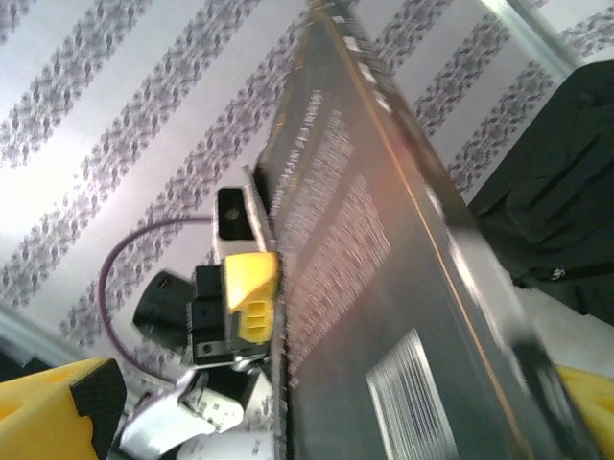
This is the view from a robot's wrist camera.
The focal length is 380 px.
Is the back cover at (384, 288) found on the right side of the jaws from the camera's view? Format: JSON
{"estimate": true}

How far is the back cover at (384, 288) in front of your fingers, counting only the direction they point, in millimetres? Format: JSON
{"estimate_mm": 21}

